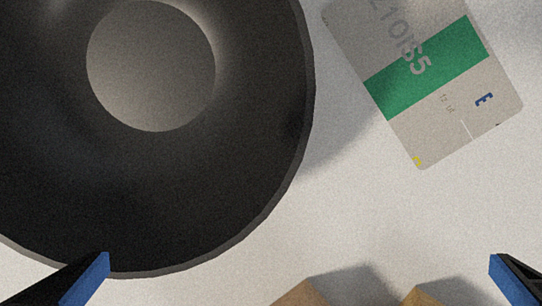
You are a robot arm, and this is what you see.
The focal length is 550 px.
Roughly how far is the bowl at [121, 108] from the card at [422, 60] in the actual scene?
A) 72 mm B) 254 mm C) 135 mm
C
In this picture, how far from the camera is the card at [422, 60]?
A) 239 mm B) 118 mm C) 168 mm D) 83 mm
A
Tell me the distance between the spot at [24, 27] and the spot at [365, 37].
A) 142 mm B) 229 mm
A
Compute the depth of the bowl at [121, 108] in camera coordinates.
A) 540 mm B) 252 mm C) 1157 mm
B
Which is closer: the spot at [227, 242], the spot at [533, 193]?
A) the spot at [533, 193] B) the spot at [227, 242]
B
